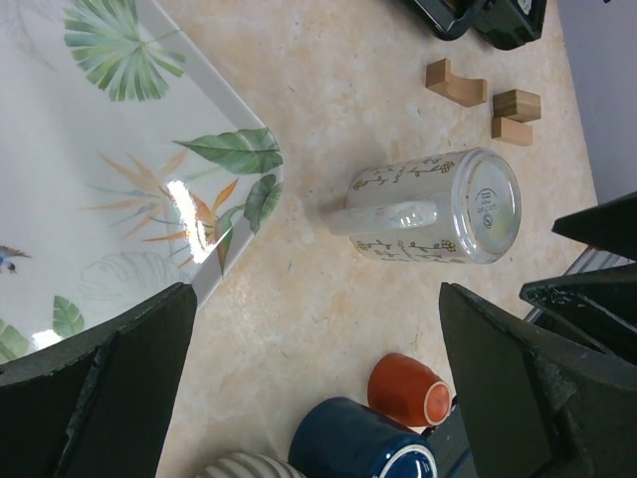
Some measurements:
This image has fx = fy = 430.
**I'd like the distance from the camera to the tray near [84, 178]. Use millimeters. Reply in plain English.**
Seen from the camera, the tray near [84, 178] lies at a depth of 256 mm.

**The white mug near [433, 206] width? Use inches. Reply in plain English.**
The estimated width of the white mug near [433, 206] is 3.1 in.

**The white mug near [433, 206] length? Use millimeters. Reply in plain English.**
A ruler laid along the white mug near [433, 206] would read about 139 mm.

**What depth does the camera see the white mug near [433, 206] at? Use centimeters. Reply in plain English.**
In this image, the depth of the white mug near [433, 206] is roughly 29.8 cm.

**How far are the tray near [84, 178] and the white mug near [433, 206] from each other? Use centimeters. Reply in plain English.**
The tray near [84, 178] and the white mug near [433, 206] sit about 22.5 cm from each other.

